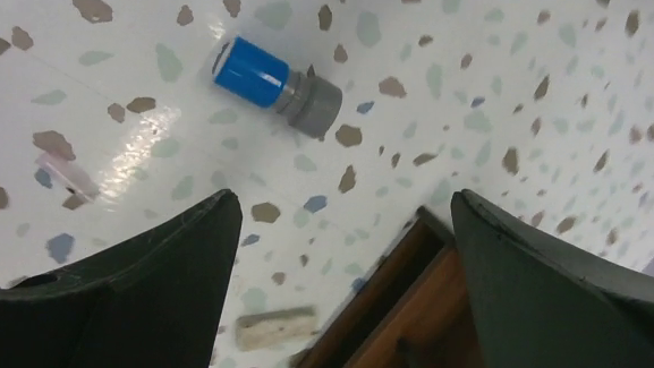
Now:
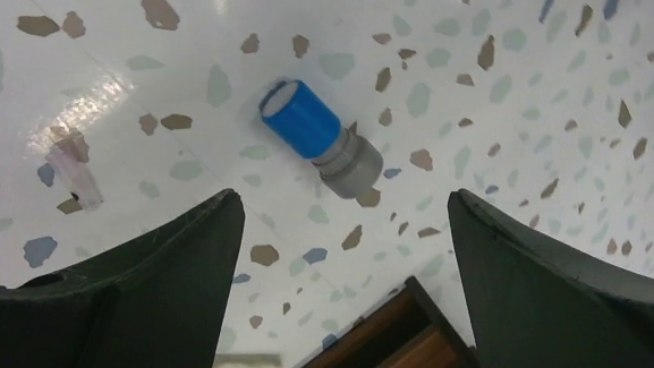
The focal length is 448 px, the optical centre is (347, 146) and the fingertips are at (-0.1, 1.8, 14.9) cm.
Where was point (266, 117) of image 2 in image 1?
[216, 79]
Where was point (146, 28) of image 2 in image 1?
[86, 25]
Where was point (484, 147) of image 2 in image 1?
[454, 61]
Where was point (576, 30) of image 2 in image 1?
out of view
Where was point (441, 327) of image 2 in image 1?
[454, 248]
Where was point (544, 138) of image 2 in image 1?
[518, 37]
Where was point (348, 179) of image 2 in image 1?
[308, 118]
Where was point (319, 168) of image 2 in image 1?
[284, 116]
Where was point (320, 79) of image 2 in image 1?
[263, 33]
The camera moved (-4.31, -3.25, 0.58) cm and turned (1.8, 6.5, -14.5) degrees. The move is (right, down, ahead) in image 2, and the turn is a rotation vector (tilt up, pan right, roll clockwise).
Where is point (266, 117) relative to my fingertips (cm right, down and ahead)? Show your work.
In image 1: (216, 79)
Lens distortion: small
Corrected for the turn = (216, 79) rotated by (-1.8, -6.5, 14.5) degrees = (180, 53)
Parallax in x = 180 - 266 = -86 px
Pixels from centre = 180 - 347 = -167 px
Depth = (focal length × move right - pixels from centre × move ahead) / parallax = (448 × (-4.31) - (-167) × 0.58) / (-86) = (-1930.88 - (-96.86)) / (-86) = -1834.02 / (-86) = 21.3 cm
Right of the camera = (x - centre x) × depth / focal length = (266 - 347) × 21.3 / 448 = -3.9 cm
Down from the camera = (y - centre y) × depth / focal length = (117 - 146) × 21.3 / 448 = -1.4 cm
Offset = (right, down, depth) - fingertips = (-3.9, -1.4, 21.3) - (-0.1, 1.8, 14.9) = (-3.8, -3.2, 6.4) cm
Would the fingertips close on that exact spot? no
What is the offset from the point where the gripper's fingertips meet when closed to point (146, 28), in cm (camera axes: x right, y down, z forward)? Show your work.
In image 1: (86, 25)
Lens distortion: small
Corrected for the turn = (86, 25) rotated by (-1.8, -6.5, 14.5) degrees = (57, -40)
Parallax in x = 57 - 146 = -89 px
Pixels from centre = 57 - 347 = -290 px
Depth = (focal length × move right - pixels from centre × move ahead) / parallax = (448 × (-4.31) - (-290) × 0.58) / (-89) = (-1930.88 - (-168.2)) / (-89) = -1762.68 / (-89) = 19.8 cm
Right of the camera = (x - centre x) × depth / focal length = (146 - 347) × 19.8 / 448 = -8.9 cm
Down from the camera = (y - centre y) × depth / focal length = (28 - 146) × 19.8 / 448 = -5.2 cm
Offset = (right, down, depth) - fingertips = (-8.9, -5.2, 19.8) - (-0.1, 1.8, 14.9) = (-8.8, -7.0, 4.9) cm
Would the fingertips close on that exact spot? no
